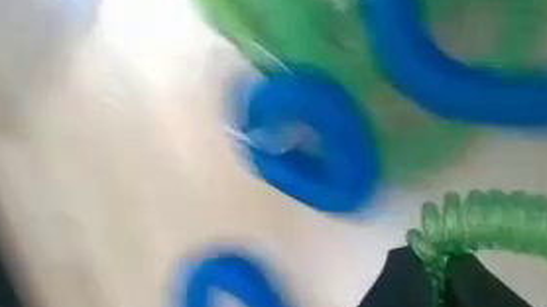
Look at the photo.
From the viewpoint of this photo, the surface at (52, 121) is 28.0 cm away.
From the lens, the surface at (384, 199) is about 14.7 cm away.
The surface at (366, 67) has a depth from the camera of 13.1 cm.
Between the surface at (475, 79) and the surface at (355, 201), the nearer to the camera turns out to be the surface at (475, 79).
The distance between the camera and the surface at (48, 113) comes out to 28.2 cm.
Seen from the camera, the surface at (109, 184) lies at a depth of 25.6 cm.
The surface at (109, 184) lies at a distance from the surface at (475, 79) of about 18.2 cm.
